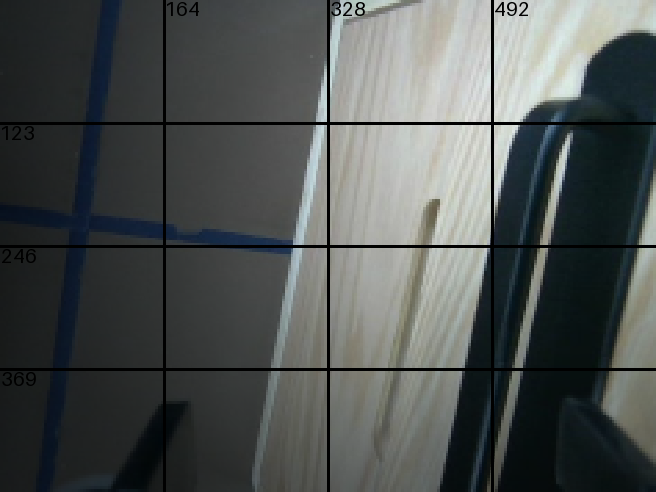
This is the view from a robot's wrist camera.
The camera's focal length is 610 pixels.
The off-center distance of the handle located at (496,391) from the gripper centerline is 3.4 cm to the right.
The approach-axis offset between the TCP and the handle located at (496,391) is 1.0 cm.
